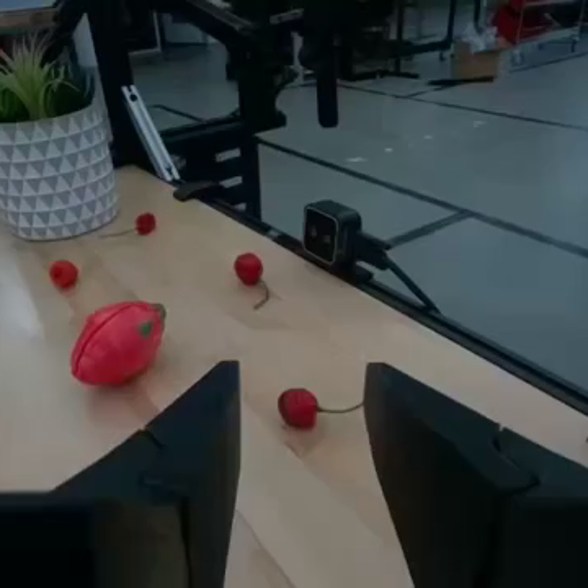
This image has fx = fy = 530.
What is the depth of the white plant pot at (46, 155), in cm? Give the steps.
Physical size ≈ 12.3 cm
Edges: (38, 121), (53, 240)
Apparent size = sqrt((53 - 38)^2 + (240 - 121)^2) = 120 px
Depth = focal length * physical size / apparent size = 530 * 12.3 / 120 = 54.3 cm
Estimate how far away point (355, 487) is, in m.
0.276
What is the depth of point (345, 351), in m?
0.375
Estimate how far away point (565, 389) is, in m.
0.329
